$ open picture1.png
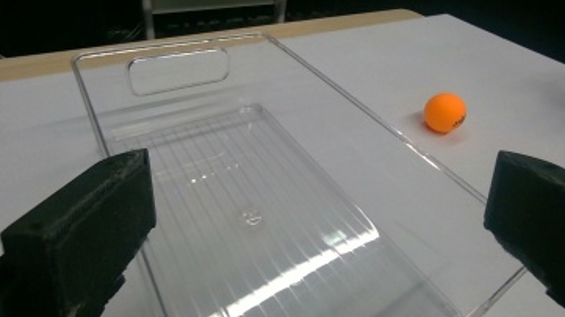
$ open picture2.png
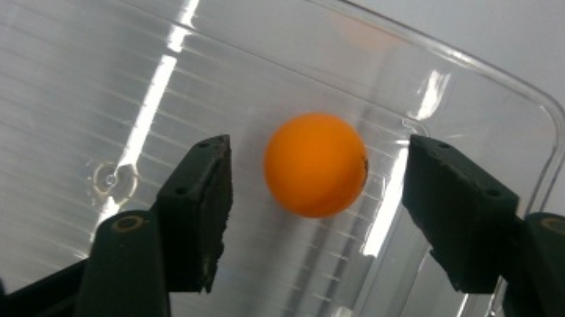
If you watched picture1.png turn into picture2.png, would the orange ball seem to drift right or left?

Left

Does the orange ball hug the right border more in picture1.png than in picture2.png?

Yes

